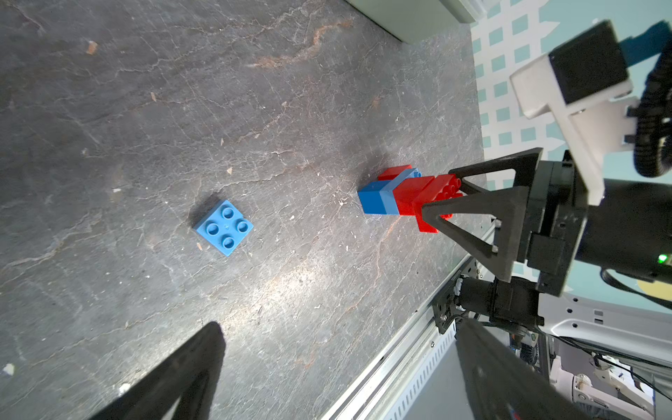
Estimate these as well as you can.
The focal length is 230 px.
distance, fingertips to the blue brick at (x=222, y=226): 13.6 cm
